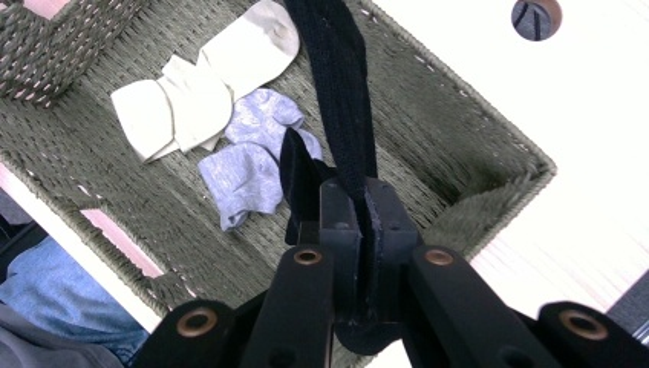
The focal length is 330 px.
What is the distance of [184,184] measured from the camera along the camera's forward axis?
34.6 centimetres

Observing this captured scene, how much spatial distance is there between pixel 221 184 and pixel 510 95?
30.1 centimetres

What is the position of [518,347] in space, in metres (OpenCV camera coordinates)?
(0.029, 0.024, 0.049)

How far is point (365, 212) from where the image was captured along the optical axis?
0.099m

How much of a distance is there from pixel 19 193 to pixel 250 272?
0.268 m

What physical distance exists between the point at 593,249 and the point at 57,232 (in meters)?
0.556

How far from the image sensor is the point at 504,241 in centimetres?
33.4

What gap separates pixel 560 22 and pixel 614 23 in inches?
1.97

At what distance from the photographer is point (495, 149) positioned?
249 mm

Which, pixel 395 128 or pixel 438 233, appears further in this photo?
pixel 395 128

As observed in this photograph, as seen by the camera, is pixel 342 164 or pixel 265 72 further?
pixel 265 72

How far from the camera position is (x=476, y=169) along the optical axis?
1.006ft

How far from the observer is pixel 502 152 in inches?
9.61

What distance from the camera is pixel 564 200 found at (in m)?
0.331

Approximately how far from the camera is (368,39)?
26.2 centimetres

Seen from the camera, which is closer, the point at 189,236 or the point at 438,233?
the point at 438,233

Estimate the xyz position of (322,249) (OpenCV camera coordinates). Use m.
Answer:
(0.000, 0.015, 0.077)

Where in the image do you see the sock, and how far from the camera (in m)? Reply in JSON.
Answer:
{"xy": [337, 98], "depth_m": 0.093}
